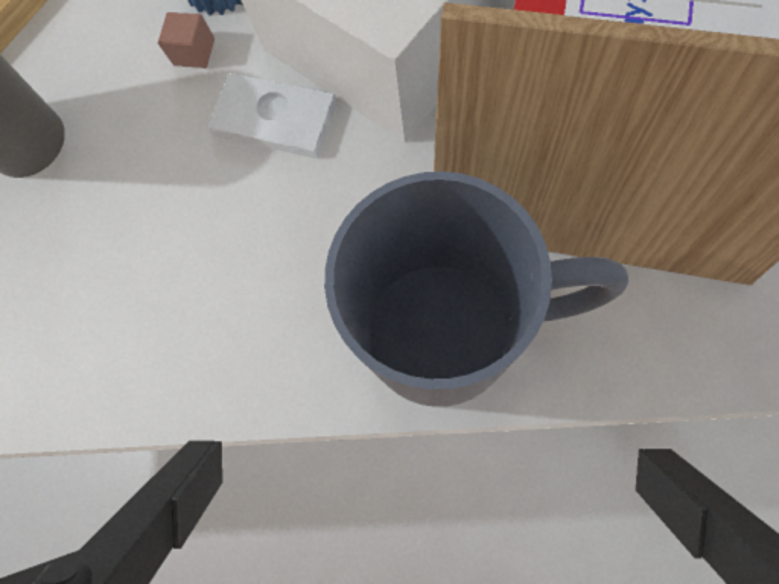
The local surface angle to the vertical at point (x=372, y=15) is 90 deg.
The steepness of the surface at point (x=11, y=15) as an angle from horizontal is 89 deg.
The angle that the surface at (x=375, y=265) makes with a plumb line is 0 deg.
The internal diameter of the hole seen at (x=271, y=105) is 2 cm.
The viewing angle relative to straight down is 16 deg.
